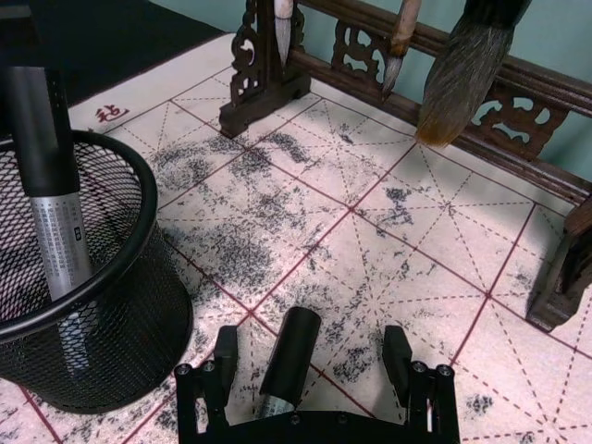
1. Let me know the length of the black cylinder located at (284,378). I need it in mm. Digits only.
45
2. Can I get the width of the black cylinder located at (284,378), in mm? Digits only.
19
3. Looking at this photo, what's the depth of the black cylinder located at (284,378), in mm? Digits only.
165
